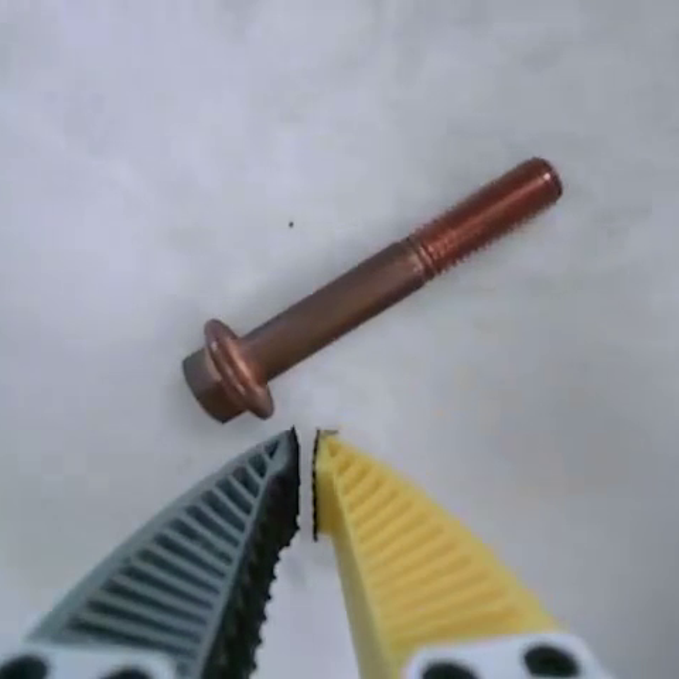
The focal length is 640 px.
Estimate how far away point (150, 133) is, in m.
0.11
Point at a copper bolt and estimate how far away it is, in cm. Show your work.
Location: (364, 289)
Opposite edges: (193, 391), (515, 229)
Apparent span = √((515 − 193)² + (391 − 229)²) = 360 px
Actual span ≈ 6.5 cm
Distance = focal length × actual span / apparent span = 640 × 6.5 / 360 = 11.6 cm
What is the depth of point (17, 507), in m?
0.14
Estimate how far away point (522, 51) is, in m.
0.11
